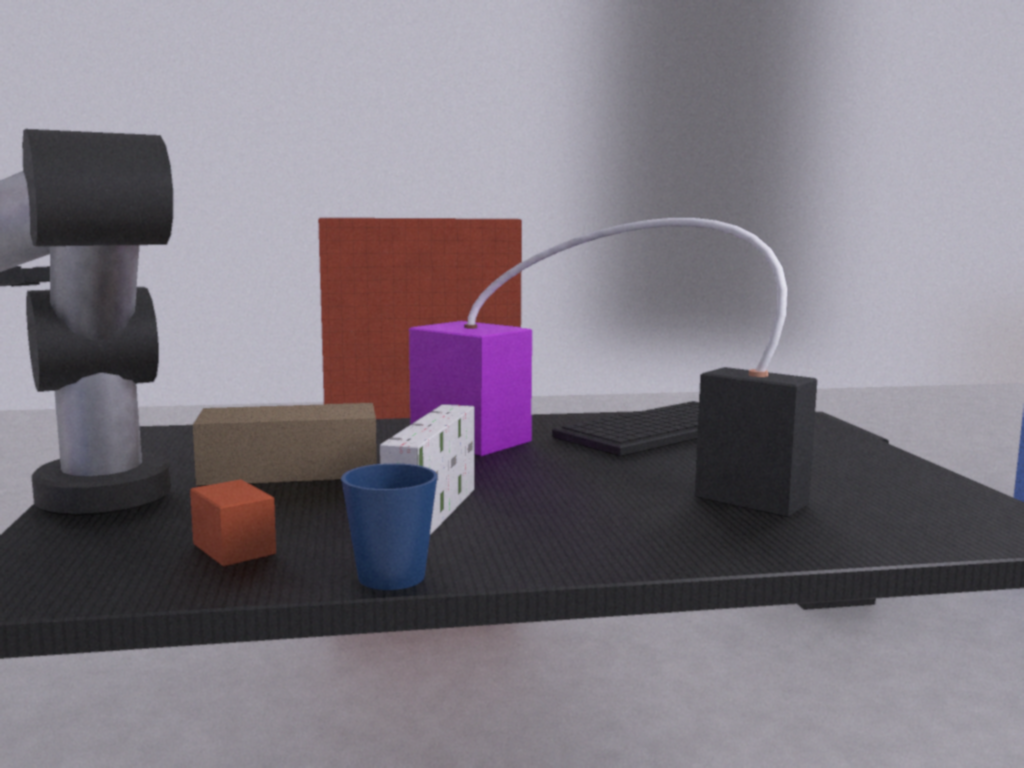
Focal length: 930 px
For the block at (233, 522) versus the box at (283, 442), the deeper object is the box.
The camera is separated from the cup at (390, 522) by 29 in.
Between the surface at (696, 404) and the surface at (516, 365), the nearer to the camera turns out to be the surface at (516, 365).
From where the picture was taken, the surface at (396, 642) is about 95 in away.
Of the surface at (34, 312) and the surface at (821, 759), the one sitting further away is the surface at (821, 759).
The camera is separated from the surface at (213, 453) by 41 in.
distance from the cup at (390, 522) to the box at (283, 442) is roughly 14 in
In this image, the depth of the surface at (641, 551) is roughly 34 in.
